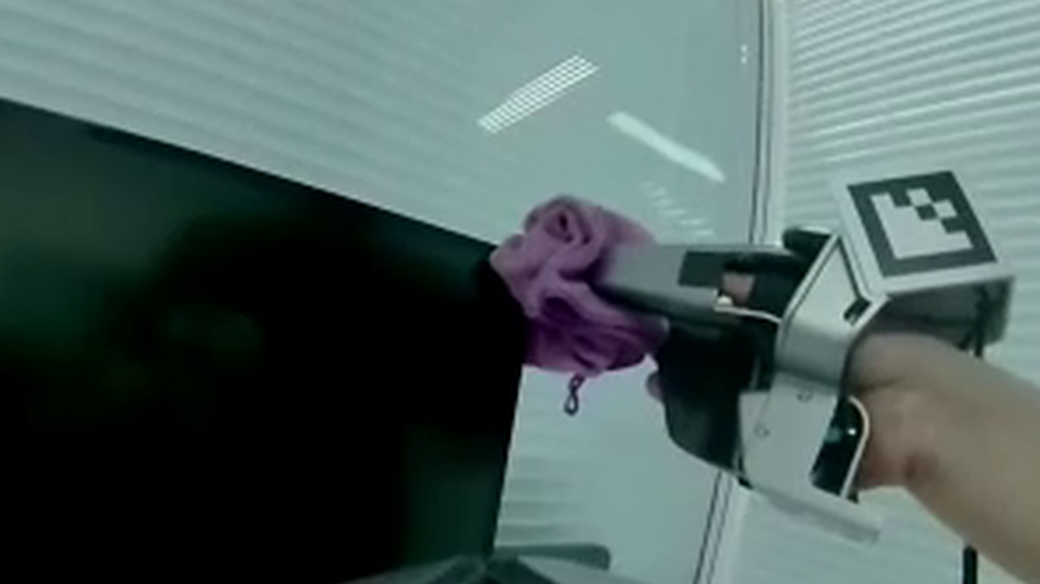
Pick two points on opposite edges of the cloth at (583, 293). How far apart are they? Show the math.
True span ≈ 9.9 cm
Edge pixels: (551, 201), (612, 372)
Apparent span = sqrt((612 - 551)^2 + (372 - 201)^2) = 182 px
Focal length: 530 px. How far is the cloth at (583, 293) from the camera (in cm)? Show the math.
Depth = focal length * true span / apparent span = 530 * 9.9 / 182 = 28.8 cm
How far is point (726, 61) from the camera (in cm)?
68.1
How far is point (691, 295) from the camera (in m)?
0.231
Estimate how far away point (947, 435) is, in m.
0.166
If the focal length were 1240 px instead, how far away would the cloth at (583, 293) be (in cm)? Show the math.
Depth = focal length * true span / apparent span = 1240 * 9.9 / 182 = 67.5 cm
